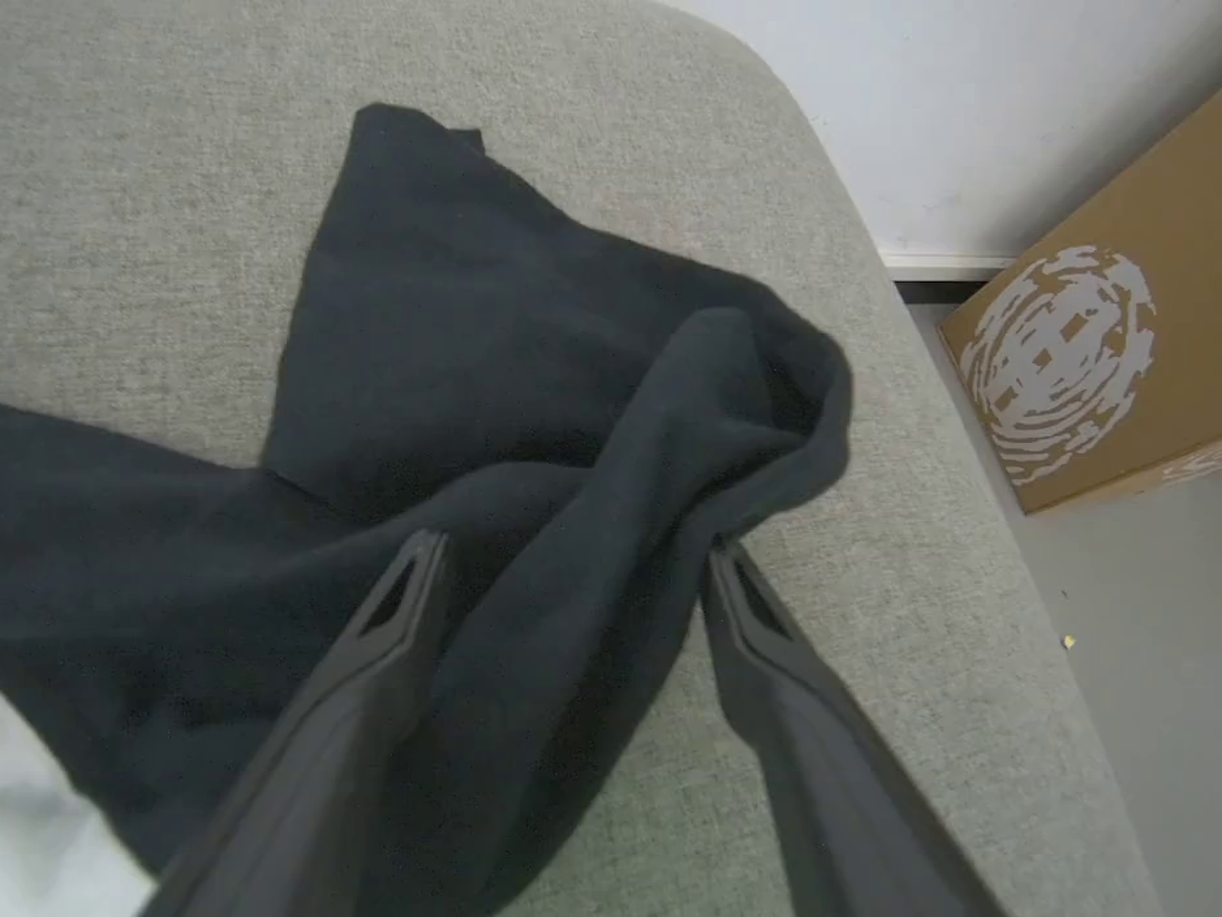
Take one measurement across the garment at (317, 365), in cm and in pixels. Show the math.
Actual size ≈ 17.7 cm
Edges: (71, 779), (456, 133)
Size in pixels = sqrt((456 - 71)^2 + (779 - 133)^2) = 752 px
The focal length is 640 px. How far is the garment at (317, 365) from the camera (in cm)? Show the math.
Distance from the camera = focal length * actual size / size in pixels = 640 * 17.7 / 752 = 15.1 cm
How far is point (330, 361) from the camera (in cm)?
14.9
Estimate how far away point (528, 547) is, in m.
0.127
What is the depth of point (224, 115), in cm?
18.3
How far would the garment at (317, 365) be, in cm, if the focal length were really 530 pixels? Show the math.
Distance from the camera = focal length * actual size / size in pixels = 530 * 17.7 / 752 = 12.5 cm
